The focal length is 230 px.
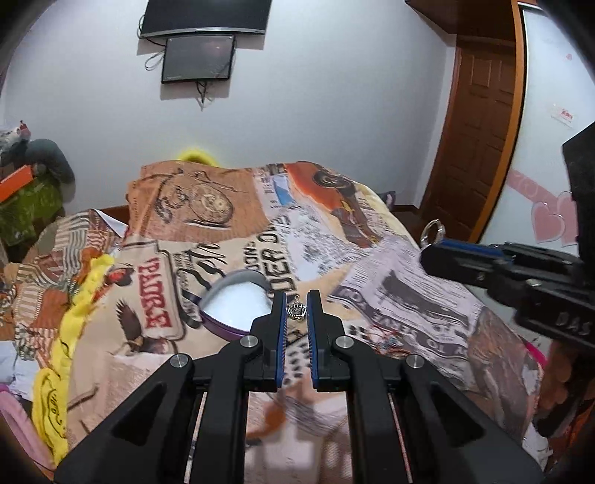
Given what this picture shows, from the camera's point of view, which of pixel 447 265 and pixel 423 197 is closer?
pixel 447 265

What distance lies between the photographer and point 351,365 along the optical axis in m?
0.068

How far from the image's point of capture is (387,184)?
194.5cm

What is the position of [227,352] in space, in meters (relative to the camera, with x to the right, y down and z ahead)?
(-0.026, 0.041, 0.072)

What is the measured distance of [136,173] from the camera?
112.7cm

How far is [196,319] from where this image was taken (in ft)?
0.872

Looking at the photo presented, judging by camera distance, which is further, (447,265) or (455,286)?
(455,286)

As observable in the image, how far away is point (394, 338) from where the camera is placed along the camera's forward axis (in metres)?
0.238

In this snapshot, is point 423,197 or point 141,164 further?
point 423,197

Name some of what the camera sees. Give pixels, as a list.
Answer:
- crown charm (298, 310)

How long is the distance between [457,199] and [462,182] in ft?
0.550

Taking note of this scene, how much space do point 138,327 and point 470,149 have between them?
7.434 ft

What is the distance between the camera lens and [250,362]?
72 mm

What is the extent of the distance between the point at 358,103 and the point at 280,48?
2.251 feet

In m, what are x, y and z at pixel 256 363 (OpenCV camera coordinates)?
(-0.015, 0.044, 0.072)

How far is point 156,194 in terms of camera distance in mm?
479

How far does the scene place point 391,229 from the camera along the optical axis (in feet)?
2.069

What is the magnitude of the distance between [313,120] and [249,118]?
43.1 cm
